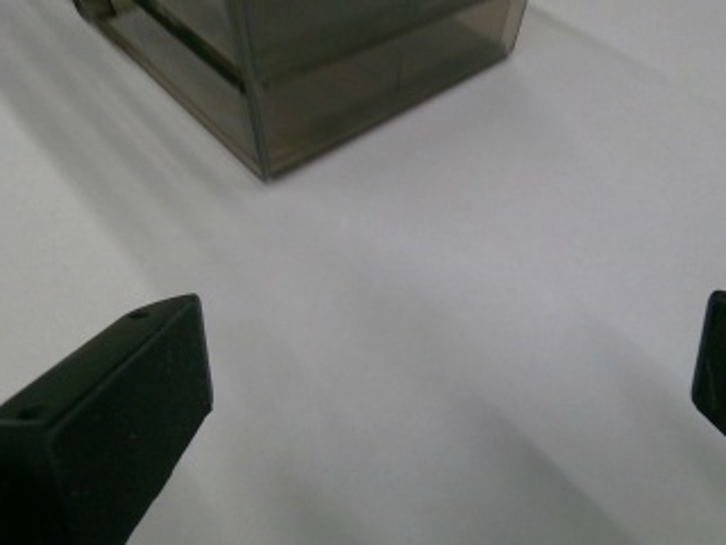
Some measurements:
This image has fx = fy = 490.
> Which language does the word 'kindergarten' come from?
German
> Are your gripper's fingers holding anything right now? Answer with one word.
No
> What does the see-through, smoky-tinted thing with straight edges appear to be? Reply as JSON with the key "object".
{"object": "translucent plastic box or container"}
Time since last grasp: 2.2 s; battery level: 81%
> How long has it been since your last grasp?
It has been 2.2 s since my last grasp.
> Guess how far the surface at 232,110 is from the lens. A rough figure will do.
Roughly 0.16 m from the viewpoint.
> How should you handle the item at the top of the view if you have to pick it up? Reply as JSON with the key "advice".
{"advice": "Approach slowly, grip opposite sides squarely with gentle force, and keep it level in case something is inside."}
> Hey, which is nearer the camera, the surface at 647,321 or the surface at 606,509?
Looks like the surface at 606,509.
